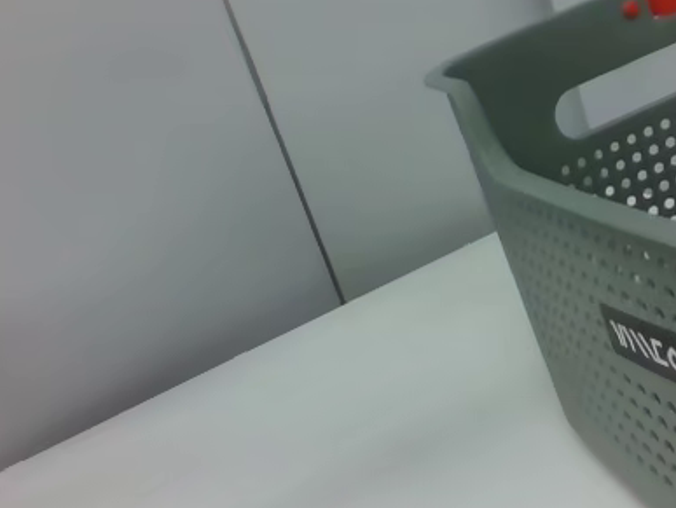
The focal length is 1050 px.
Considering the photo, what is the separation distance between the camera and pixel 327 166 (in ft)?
2.90

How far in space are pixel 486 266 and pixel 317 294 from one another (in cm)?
16.5

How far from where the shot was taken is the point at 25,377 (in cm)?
85.6

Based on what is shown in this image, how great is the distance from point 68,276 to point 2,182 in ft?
0.29

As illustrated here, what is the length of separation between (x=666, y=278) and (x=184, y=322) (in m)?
0.59

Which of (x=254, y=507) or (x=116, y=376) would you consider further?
(x=116, y=376)

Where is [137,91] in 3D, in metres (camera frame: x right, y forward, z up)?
(-0.156, 0.826, 0.127)

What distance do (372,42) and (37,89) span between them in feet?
0.87

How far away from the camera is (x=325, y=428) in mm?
669

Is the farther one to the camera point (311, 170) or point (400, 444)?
point (311, 170)

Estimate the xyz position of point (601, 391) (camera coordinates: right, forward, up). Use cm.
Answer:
(11.2, 44.9, -5.9)

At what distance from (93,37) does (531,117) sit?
0.41 meters

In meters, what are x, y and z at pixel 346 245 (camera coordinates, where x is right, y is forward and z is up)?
(0.007, 0.904, 0.007)

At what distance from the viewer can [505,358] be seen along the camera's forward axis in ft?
2.16

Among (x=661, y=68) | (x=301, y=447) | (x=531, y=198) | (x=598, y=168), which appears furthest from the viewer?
(x=661, y=68)

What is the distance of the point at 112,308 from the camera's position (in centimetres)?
86.2

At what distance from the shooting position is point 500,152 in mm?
440

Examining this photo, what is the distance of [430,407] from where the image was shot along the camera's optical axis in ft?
2.10

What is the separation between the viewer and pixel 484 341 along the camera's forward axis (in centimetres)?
69.2

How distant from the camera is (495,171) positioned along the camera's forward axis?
436mm

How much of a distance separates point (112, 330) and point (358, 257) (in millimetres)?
213

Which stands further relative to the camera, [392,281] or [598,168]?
[392,281]

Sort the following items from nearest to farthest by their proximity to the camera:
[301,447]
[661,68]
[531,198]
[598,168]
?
1. [531,198]
2. [598,168]
3. [301,447]
4. [661,68]
